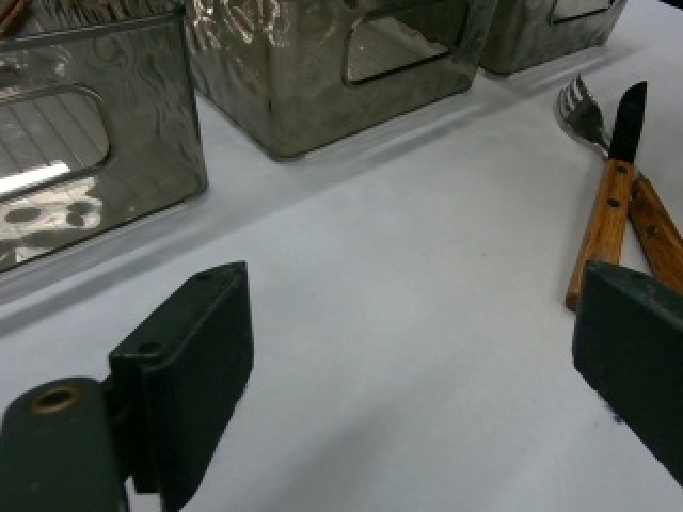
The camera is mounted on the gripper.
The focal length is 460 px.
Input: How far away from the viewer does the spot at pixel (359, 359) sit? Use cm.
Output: 15.8 cm
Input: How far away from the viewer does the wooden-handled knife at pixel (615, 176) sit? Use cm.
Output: 21.4 cm
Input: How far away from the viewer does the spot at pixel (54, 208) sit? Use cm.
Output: 16.4 cm
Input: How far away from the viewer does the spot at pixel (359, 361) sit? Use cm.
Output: 15.7 cm
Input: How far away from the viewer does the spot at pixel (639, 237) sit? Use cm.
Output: 20.8 cm
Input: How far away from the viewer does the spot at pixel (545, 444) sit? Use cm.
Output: 14.1 cm
